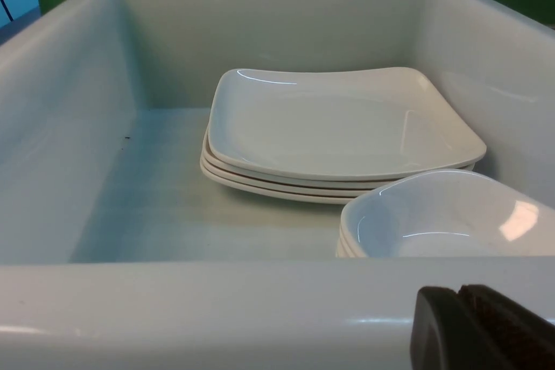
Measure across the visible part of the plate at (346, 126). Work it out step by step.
Physical size ≈ 23.4 cm
Edges: (209, 126), (465, 123)
Apparent size = √((465 − 209)² + (126 − 123)²) = 256 px
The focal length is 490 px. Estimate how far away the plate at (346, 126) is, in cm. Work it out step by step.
Depth = focal length × physical size / apparent size = 490 × 23.4 / 256 = 44.8 cm
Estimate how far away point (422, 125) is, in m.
0.468
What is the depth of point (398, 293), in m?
0.132
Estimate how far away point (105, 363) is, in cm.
12.3
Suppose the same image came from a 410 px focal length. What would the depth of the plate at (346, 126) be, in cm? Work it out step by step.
Depth = focal length × physical size / apparent size = 410 × 23.4 / 256 = 37.5 cm
